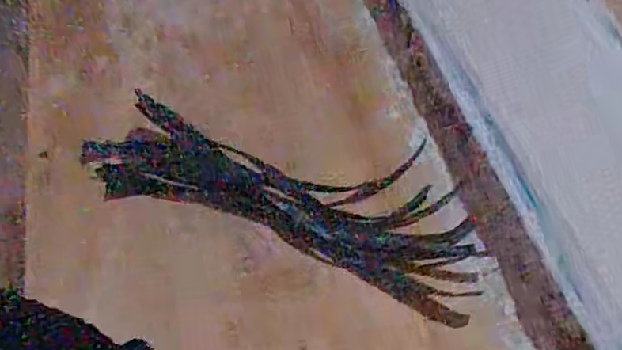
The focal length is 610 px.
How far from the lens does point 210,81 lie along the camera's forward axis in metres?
0.70

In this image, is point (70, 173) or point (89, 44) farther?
point (89, 44)

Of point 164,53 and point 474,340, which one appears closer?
point 474,340

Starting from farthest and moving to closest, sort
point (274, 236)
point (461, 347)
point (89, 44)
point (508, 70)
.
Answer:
1. point (508, 70)
2. point (89, 44)
3. point (274, 236)
4. point (461, 347)

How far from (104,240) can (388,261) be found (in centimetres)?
23.0

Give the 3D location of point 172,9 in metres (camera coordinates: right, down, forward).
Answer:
(-0.155, -0.185, 0.684)

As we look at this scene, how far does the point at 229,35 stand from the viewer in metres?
0.70

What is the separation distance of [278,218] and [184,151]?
0.10 metres

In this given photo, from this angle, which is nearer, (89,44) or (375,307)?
(375,307)

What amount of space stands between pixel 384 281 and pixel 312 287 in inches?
2.29

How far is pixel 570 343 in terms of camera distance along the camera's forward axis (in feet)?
1.46

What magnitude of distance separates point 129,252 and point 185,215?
0.05m

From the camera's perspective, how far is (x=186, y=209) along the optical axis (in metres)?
0.52

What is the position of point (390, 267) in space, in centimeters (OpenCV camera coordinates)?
(6.4, 7.5, 49.5)

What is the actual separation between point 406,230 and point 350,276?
64mm

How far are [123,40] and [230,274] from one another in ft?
1.04

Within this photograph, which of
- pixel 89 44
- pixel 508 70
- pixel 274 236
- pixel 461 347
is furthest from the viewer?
pixel 508 70

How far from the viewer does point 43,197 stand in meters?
0.49

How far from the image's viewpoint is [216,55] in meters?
0.70

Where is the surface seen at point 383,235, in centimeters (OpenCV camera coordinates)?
(6.0, 5.0, 50.5)

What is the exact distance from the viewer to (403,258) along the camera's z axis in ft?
1.63

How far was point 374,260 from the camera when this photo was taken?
1.635 feet

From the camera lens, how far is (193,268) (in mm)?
499
